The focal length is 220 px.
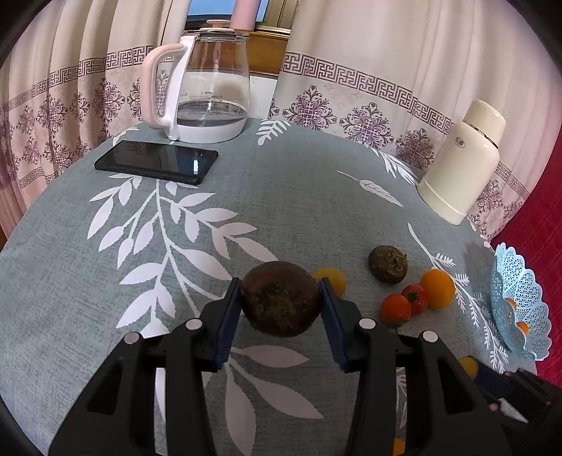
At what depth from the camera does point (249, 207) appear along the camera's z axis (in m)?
0.215

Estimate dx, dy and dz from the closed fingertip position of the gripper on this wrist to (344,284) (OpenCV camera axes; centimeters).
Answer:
(5.0, 0.7, 2.4)

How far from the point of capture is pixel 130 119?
0.409m

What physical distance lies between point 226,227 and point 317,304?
0.374 feet

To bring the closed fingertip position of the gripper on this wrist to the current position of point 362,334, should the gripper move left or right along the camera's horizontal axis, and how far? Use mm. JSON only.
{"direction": "right", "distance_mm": 32}

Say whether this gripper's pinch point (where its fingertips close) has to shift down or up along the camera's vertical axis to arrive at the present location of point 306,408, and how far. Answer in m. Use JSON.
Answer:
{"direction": "down", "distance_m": 0.074}

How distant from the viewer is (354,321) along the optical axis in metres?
0.081

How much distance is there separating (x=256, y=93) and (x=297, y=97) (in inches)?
4.46

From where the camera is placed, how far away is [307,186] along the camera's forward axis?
0.871ft

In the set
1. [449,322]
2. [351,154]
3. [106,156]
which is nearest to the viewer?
[449,322]

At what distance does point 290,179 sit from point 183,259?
16.8cm

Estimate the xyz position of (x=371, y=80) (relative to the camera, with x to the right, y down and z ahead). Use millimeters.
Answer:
(221, -357, 391)

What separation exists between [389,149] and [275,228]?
461 mm

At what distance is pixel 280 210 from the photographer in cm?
22.1

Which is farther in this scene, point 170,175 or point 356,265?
point 170,175

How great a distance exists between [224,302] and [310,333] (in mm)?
75

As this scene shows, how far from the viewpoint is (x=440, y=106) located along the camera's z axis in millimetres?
395

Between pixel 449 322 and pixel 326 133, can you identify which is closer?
pixel 449 322

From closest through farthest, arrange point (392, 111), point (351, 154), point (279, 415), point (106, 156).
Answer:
1. point (279, 415)
2. point (106, 156)
3. point (351, 154)
4. point (392, 111)

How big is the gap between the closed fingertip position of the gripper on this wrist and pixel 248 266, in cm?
4.3

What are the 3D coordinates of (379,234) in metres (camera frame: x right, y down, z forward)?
(0.115, 0.005, 0.230)

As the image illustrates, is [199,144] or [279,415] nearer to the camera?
[279,415]

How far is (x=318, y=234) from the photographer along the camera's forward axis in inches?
8.22

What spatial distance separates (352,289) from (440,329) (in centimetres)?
10.9

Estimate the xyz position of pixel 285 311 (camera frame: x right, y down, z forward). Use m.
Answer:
(0.003, 0.040, 0.100)

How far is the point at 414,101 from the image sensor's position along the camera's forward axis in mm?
406

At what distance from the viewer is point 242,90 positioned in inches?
12.14
